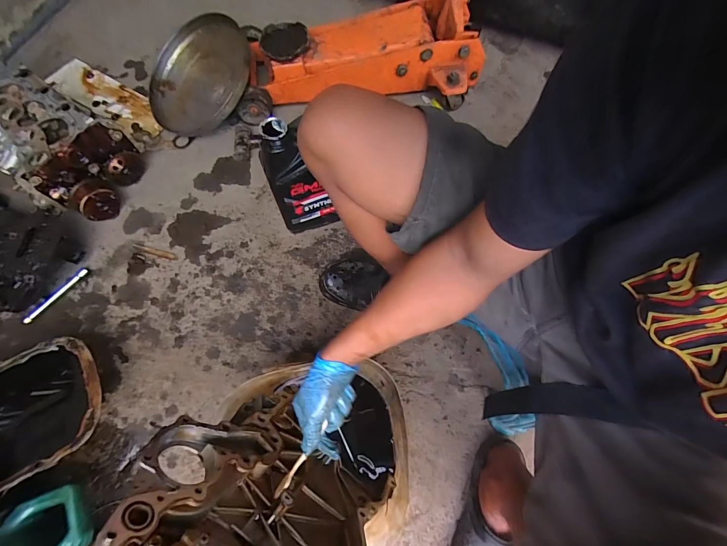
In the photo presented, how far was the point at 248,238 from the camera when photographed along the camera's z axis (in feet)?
2.66

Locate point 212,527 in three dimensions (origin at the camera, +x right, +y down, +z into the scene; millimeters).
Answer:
(-163, 274, 367)

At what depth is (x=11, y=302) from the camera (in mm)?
718

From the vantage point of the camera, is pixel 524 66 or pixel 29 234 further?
pixel 524 66

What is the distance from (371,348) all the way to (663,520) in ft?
0.99

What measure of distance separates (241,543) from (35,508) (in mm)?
441

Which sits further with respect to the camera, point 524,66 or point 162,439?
point 524,66

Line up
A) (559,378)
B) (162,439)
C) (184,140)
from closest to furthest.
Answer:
1. (559,378)
2. (162,439)
3. (184,140)

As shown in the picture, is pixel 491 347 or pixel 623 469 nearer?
pixel 623 469

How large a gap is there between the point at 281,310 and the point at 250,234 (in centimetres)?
20.7

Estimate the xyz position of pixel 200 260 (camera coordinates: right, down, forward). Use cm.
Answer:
(-38.0, -2.9, 79.3)

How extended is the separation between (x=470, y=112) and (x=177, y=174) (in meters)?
0.80

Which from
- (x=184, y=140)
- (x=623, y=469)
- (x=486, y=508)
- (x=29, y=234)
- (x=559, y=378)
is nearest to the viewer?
(x=623, y=469)

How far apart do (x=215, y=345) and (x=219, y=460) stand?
345 millimetres

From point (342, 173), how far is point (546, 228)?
0.22 metres

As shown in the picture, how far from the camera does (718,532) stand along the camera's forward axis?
0.26 metres

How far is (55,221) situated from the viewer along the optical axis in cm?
75.9

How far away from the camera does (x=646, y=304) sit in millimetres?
261

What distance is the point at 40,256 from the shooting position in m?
0.74

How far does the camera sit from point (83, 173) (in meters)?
0.77

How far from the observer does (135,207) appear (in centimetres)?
83.0

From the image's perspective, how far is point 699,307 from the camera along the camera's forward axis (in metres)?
0.22

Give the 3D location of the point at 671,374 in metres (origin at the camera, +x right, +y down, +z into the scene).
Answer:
(0.241, 0.079, 0.268)
